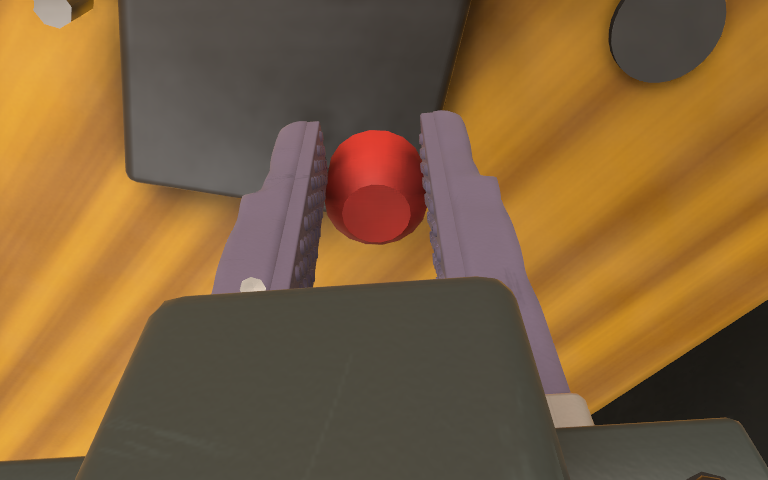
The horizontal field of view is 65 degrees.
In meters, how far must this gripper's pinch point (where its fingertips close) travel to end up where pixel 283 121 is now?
0.113

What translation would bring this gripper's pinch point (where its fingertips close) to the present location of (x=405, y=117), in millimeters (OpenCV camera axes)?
(13, -28, 101)

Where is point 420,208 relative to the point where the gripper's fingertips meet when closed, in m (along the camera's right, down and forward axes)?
(0.013, 0.018, -0.004)

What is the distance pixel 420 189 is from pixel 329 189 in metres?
0.024

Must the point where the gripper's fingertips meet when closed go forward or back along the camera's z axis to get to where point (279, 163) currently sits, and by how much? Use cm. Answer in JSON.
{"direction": "back", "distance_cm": 2.4}

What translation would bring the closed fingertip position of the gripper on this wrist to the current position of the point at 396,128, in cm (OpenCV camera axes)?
(0.9, -2.3, 10.4)

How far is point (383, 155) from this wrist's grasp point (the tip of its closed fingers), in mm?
11

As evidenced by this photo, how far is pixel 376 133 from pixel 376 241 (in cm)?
3.0

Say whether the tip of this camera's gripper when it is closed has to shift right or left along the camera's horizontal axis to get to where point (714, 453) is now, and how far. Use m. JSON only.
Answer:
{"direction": "right", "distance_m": 0.036}

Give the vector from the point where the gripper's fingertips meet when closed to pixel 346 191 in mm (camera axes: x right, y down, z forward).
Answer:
(-7, 14, -10)

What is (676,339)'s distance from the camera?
14.43 inches

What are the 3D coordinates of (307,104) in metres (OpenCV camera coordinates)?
(-0.033, -0.059, 0.264)

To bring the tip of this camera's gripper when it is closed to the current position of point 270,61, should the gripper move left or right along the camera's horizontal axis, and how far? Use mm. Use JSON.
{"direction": "left", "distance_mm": 44}

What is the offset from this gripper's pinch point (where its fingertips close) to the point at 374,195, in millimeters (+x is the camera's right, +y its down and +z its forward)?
(1, 15, -11)

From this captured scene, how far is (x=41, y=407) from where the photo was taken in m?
0.394

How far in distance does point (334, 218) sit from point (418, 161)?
28mm

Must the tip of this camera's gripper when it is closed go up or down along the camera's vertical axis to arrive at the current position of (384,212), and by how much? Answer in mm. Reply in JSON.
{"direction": "down", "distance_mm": 19}

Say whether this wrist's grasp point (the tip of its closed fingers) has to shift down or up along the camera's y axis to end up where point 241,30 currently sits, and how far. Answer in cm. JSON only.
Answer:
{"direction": "up", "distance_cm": 5.9}

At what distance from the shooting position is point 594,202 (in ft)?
1.027

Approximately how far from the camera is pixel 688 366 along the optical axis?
48.13 inches
